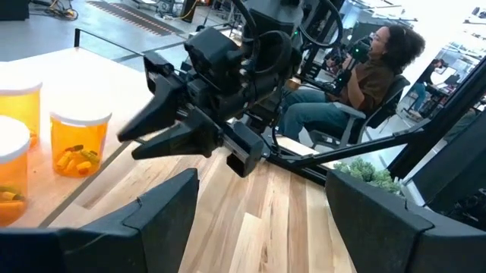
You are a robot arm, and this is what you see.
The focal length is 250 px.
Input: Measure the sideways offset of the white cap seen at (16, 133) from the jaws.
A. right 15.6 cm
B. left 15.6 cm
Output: B
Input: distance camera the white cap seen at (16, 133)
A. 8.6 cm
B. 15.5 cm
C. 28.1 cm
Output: B
